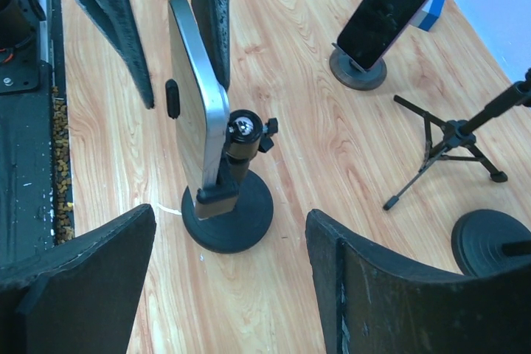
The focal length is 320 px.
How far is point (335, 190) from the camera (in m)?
0.421
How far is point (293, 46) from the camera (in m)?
0.517
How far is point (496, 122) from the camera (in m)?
0.496
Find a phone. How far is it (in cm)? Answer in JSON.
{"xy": [204, 103], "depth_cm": 12.0}
